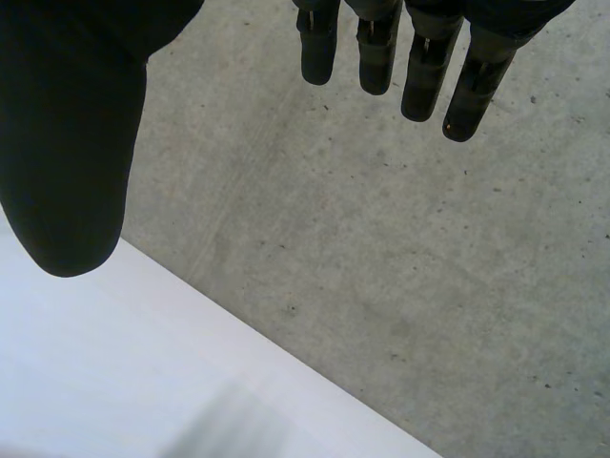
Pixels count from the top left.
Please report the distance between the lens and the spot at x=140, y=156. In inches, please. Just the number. 29.8
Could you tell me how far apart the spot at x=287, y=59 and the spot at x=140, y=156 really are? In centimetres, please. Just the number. 34.8
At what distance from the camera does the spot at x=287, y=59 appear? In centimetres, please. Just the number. 68.0
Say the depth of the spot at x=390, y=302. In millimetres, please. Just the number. 671
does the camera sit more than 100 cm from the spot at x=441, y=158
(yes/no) no
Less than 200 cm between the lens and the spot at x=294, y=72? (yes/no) yes
